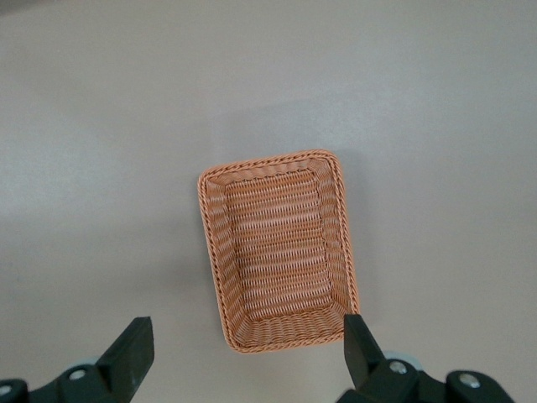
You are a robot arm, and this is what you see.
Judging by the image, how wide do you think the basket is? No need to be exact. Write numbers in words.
twenty-four centimetres
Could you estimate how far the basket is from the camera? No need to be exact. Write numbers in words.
sixty-one centimetres
